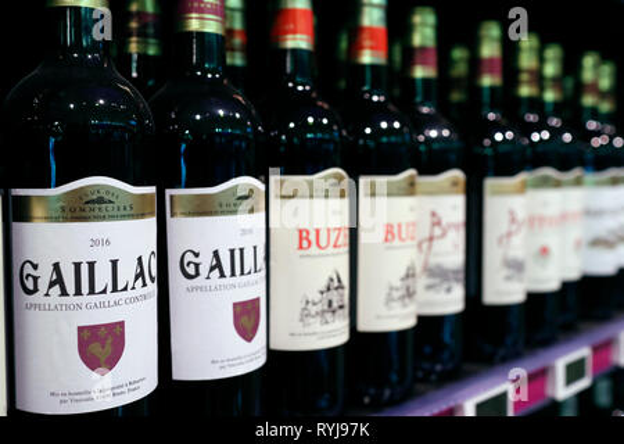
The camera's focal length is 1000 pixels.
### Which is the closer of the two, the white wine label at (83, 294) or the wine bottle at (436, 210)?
Going with the white wine label.

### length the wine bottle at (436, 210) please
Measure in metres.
0.283 m end to end.

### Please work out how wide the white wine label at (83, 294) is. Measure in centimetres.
Just about 7.8 cm.

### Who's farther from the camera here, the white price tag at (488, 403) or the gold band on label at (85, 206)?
The white price tag is the farther one.

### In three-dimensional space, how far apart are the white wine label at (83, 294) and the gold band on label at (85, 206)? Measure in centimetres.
~4.9 cm

